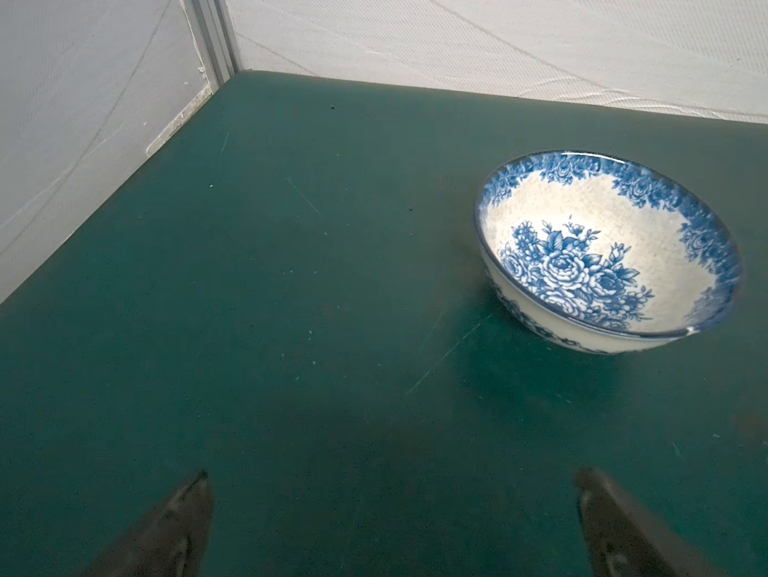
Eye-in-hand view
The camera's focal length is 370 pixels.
The blue-and-white bowl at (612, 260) is on the left or the right of the end effector? right
The blue-and-white bowl — depth? Measure in cm. Roughly is fine. 22
